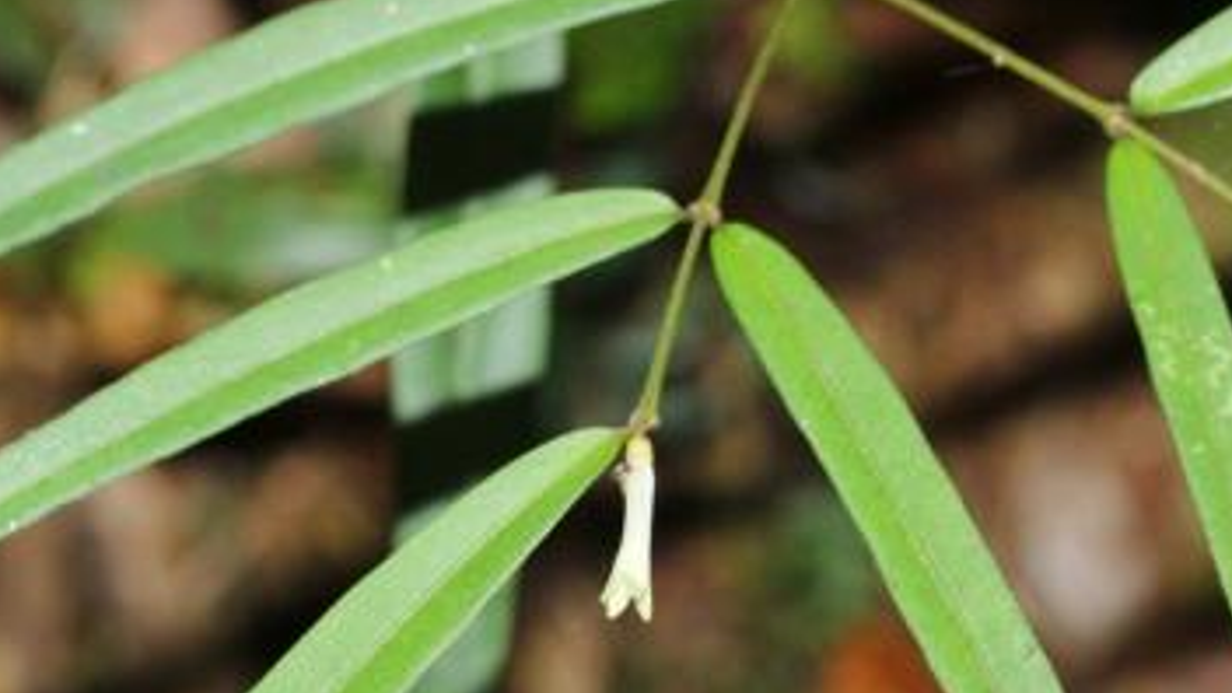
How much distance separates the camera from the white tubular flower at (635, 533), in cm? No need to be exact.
23
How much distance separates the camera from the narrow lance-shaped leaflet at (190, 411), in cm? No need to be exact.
24
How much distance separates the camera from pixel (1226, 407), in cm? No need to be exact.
24
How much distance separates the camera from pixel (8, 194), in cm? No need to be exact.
25
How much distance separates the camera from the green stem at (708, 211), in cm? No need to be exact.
26
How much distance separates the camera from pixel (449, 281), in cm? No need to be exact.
24
